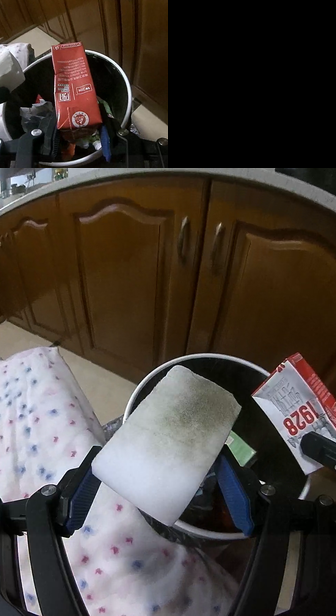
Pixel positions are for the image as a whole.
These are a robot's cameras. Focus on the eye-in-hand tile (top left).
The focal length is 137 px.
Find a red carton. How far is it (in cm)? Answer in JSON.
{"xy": [75, 83], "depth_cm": 10.9}
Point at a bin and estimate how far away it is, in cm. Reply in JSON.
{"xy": [127, 96], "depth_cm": 17.2}
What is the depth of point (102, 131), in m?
0.086
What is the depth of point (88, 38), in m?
0.727
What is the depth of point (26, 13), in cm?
147.3
